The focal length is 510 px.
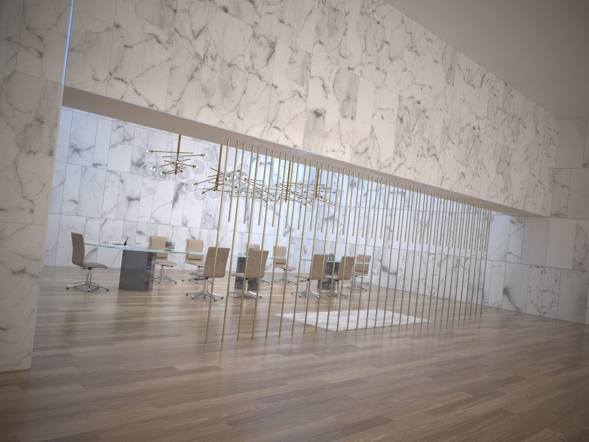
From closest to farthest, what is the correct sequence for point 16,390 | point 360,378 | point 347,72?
point 16,390
point 360,378
point 347,72

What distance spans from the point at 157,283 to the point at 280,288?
124 inches

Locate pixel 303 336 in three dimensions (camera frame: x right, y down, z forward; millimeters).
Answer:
(123, 1604, 7061)

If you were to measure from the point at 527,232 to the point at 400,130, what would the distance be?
6.98 meters

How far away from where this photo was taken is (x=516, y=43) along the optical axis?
861 centimetres

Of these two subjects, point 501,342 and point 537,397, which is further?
point 501,342

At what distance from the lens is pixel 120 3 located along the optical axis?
480 cm

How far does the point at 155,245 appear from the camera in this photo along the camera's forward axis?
10776mm

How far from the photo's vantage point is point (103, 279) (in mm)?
10717

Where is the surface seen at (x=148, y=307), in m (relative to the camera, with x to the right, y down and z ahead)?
(-2.31, 1.36, 8.09)

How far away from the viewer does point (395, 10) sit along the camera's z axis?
25.6 ft

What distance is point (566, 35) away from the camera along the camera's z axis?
8.12 metres

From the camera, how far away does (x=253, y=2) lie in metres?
5.90

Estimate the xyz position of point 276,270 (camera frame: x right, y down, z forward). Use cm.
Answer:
(-62, 167, 1733)

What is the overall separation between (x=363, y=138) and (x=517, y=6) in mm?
2894

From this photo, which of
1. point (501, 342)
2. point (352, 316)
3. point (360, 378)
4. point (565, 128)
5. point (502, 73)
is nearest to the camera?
point (360, 378)

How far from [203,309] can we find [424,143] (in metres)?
4.63

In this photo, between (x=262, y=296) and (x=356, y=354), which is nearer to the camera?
(x=356, y=354)

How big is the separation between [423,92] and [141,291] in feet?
20.5

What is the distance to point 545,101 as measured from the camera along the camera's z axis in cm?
1156

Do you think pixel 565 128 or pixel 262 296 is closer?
pixel 262 296

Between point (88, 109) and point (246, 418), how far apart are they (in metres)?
3.67

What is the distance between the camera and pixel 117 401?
389 cm
